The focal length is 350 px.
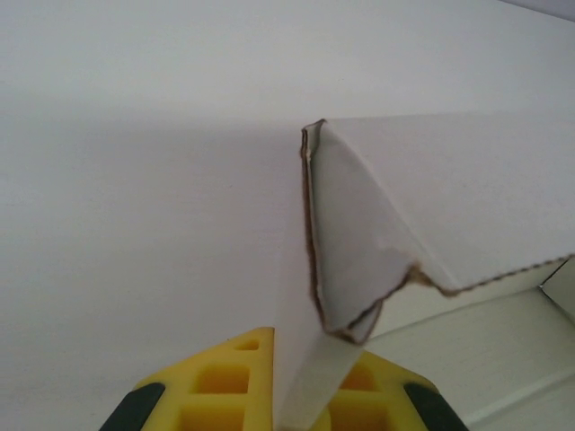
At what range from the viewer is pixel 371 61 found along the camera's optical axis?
1.158 ft

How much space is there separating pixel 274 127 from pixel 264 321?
0.493ft

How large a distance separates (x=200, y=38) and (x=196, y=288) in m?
0.213

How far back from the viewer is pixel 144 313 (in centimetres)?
19.6

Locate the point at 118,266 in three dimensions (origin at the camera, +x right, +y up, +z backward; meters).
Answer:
(-0.096, -0.029, -0.202)

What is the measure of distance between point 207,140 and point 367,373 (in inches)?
8.57

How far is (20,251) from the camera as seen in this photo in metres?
0.189

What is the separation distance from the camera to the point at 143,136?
0.793 ft

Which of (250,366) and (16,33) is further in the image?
(16,33)

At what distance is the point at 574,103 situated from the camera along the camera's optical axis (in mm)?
443

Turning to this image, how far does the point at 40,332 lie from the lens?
0.582 ft

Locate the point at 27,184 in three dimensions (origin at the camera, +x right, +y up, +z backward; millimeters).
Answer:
(-151, 18, -205)

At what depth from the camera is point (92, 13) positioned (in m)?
0.272

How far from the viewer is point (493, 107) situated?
1.266 ft

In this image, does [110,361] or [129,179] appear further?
[129,179]

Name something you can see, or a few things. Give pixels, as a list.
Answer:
- box (450,197)

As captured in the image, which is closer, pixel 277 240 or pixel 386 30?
pixel 277 240

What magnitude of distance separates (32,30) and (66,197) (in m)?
0.138
